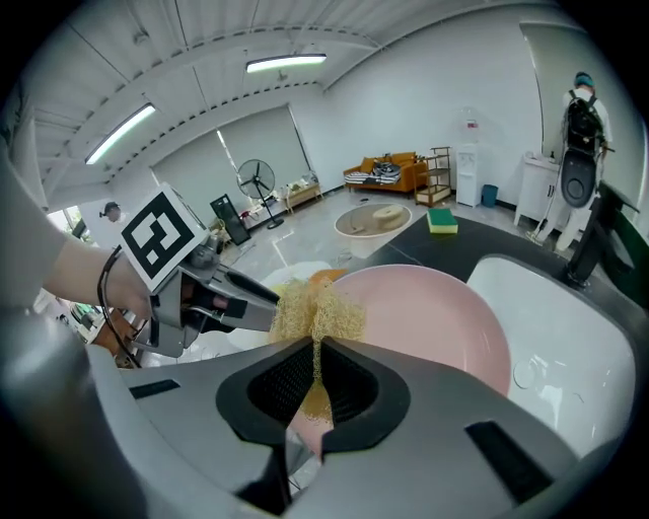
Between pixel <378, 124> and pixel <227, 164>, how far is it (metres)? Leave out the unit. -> 3.11
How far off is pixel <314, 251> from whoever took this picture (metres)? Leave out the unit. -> 1.78
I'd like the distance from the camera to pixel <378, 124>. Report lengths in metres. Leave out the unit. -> 2.26
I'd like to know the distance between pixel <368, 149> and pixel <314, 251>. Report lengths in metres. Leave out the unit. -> 2.73
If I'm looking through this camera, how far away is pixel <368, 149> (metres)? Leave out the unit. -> 2.83
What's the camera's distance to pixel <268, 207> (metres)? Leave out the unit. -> 2.95
